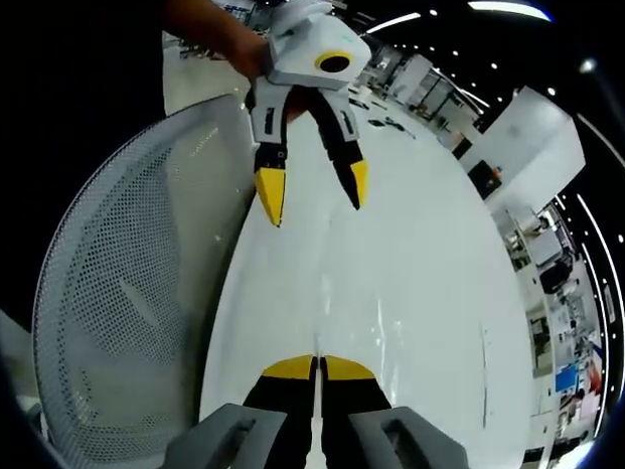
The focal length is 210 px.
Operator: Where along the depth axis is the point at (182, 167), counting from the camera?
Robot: The depth is 20.6 cm.
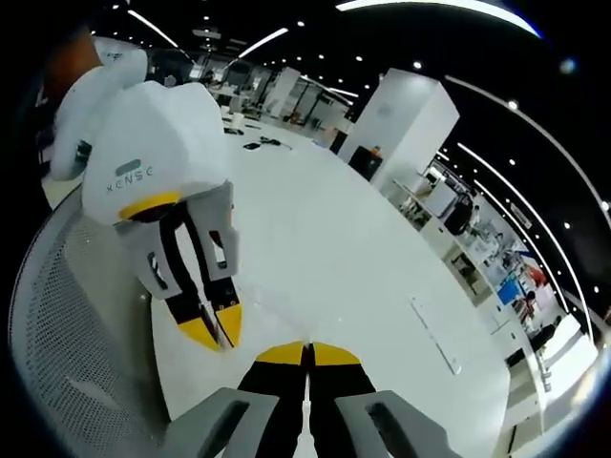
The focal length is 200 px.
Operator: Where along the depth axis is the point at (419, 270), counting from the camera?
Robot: The depth is 68.2 cm.
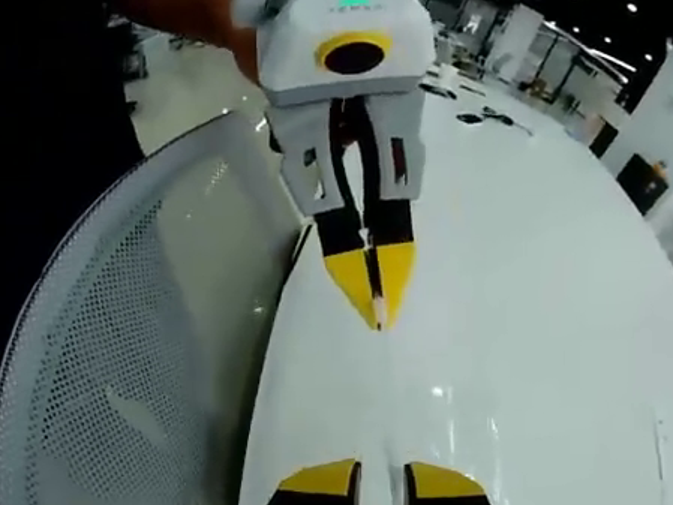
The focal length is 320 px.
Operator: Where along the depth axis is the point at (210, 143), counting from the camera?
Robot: The depth is 26.6 cm.
